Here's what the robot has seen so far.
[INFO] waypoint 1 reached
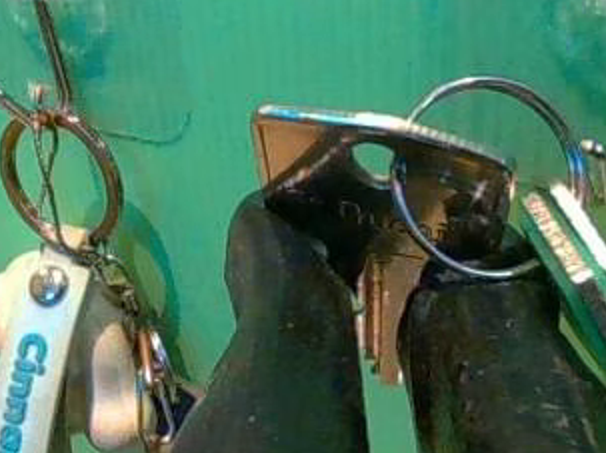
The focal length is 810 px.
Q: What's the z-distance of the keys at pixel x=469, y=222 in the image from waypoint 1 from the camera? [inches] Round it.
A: 4
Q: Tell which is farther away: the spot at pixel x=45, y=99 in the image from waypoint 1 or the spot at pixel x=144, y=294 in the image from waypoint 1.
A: spot at pixel x=144, y=294 in the image from waypoint 1
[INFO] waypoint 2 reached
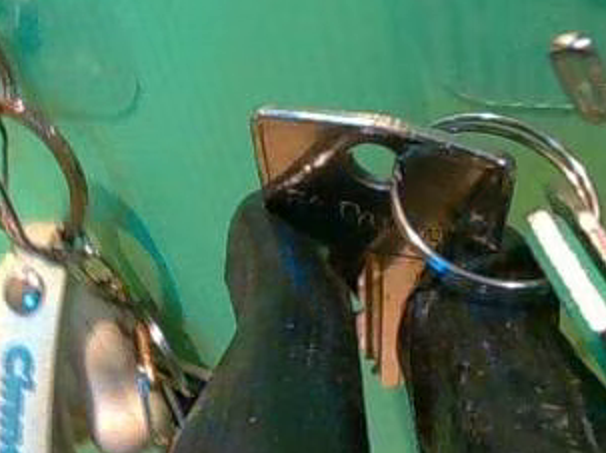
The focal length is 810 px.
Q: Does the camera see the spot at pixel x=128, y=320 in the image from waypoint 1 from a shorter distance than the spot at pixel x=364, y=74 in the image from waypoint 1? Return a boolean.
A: False
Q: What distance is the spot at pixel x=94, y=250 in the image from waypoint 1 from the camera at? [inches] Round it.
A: 6
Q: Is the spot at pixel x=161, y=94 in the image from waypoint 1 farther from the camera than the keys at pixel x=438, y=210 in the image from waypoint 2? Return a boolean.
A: True
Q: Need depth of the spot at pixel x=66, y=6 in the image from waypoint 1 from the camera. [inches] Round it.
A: 6
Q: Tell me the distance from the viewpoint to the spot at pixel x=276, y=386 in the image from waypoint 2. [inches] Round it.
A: 3
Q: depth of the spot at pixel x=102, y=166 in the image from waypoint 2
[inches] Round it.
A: 6
